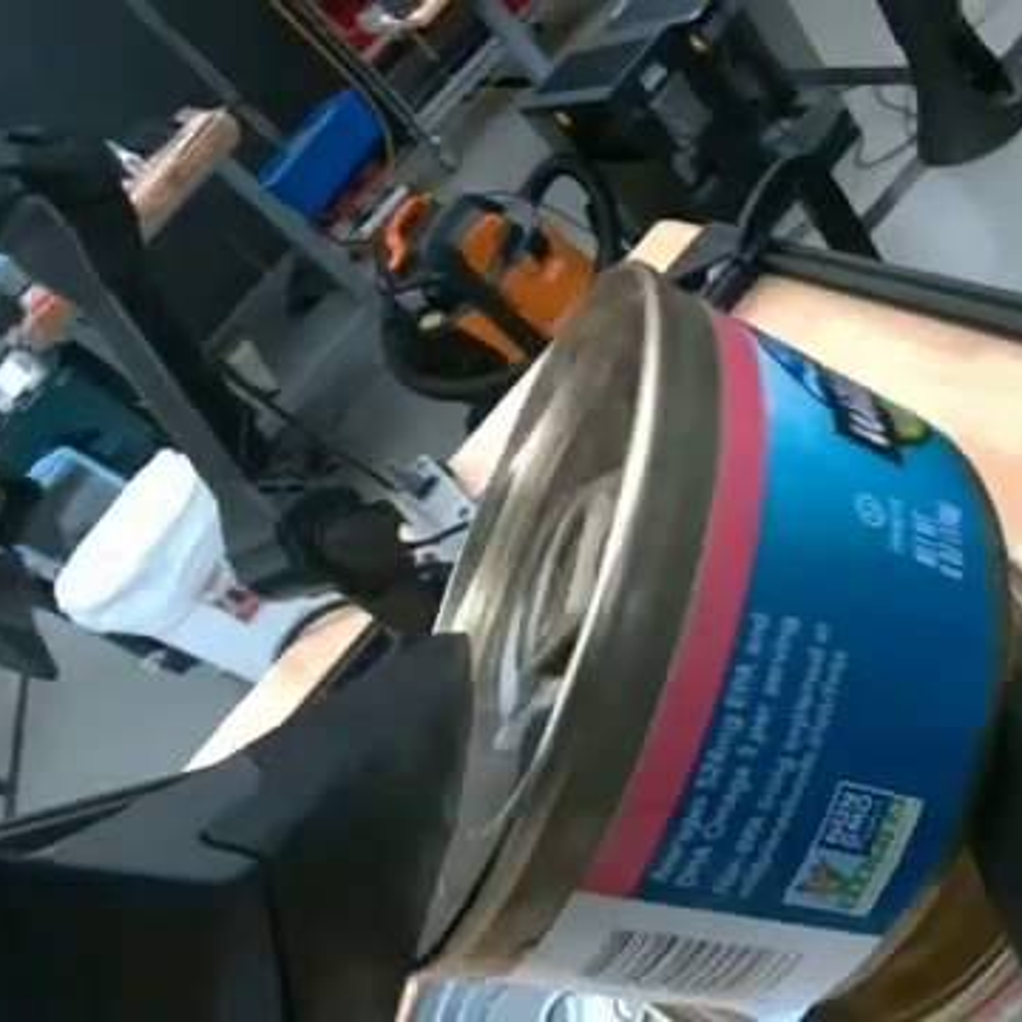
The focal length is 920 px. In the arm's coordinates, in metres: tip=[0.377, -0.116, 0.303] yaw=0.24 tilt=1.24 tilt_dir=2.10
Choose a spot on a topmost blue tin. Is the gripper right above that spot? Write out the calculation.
Topmost blue tin: at (705, 625)
Where the gripper would land: right of the image
Offset right in the image ≈ 0.015 m, ignoring height (the point only appears left of the landing spot because of the viewpoint)
Offset up in the image ≈ -0.014 m
Image right, in the arm's axes = (cos(yaw), sin(yaw)) = (cos(0.24), sin(0.24)) = (0.971, 0.238)
Image up, in the arm's axes = (-sin(yaw), cos(yaw)) = (-0.238, 0.971)
Move = offset right * image right + offset up * image up = 0.015 * (0.971, 0.238) + (-0.014) * (-0.238, 0.971) = (0.018, -0.010) m
New position = tip + move = (0.377, -0.116) + (0.018, -0.010) = (0.395, -0.126) m
Length of the move = sqrt(0.018^2 + (-0.010)^2) = 0.021 m
Lined up (within 0.02 m)? 0.021 >= 0.02, so no
